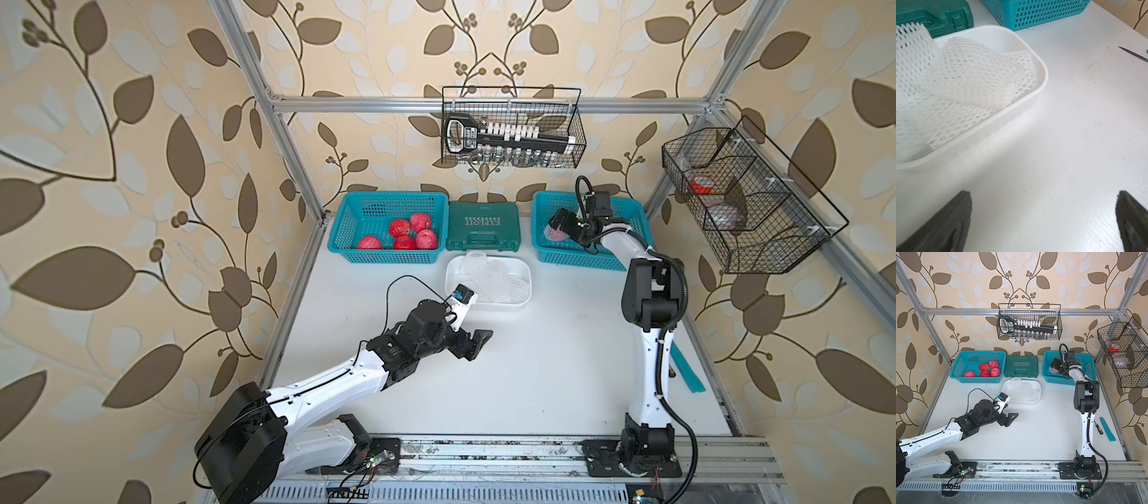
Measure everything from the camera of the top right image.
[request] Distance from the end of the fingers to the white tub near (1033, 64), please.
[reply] approx 0.209 m
